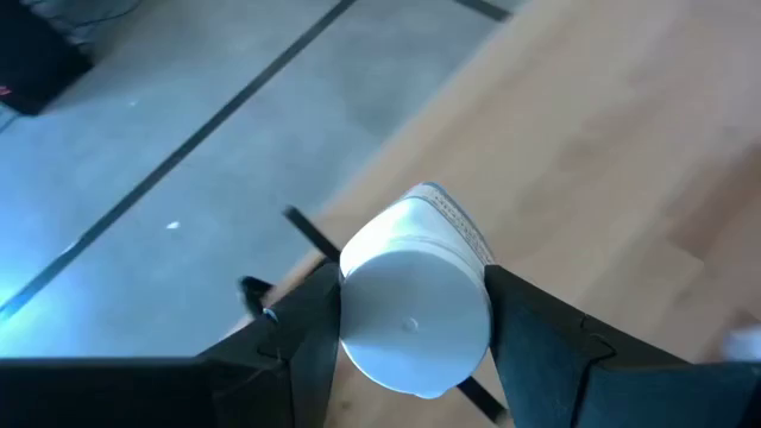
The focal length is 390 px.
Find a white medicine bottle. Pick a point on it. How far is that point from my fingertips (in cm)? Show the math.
Where the fingertips would meet: at (419, 284), depth ≈ 11.0 cm
White medicine bottle: at (416, 302), depth ≈ 9.3 cm
Forward = object depth − fingertip depth = 9.3 − 11.0 = -1.7 cm
Right of the fingertips ≈ -0.2 cm
Down from the fingertips ≈ 0.1 cm
Total distance = √(forward² + right² + down²) = √((-1.7)² + (-0.2)² + 0.1²) = 1.7 cm
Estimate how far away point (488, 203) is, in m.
0.29
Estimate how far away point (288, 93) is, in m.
1.72
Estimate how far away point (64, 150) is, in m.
1.90
